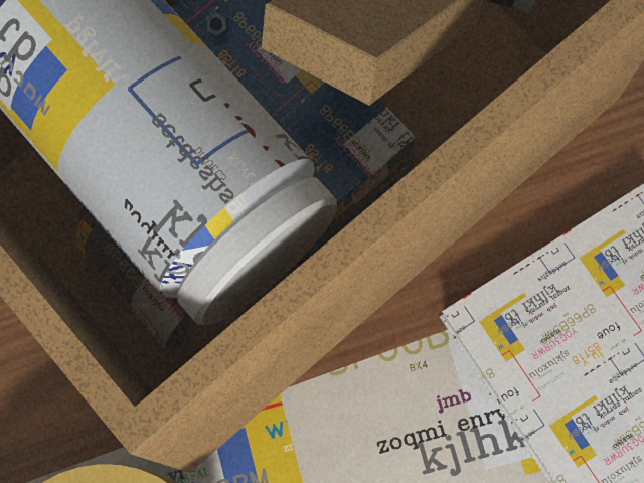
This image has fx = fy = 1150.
Prompt: Find the distance between the jar at pixel (157, 145) and the nut at pixel (211, 22). I need it in cm. Round it.
Response: 14 centimetres

Prompt: distance from camera to the jar at pixel (157, 145) in cm? Round it.
Response: 43 centimetres

Prompt: What's nearer the camera in this picture, pixel (132, 258) or the nut at pixel (211, 22)?
Response: Pixel (132, 258)

Prompt: Which of pixel (140, 265) or pixel (129, 359) is the shorter distance from the camera?
Response: Pixel (140, 265)

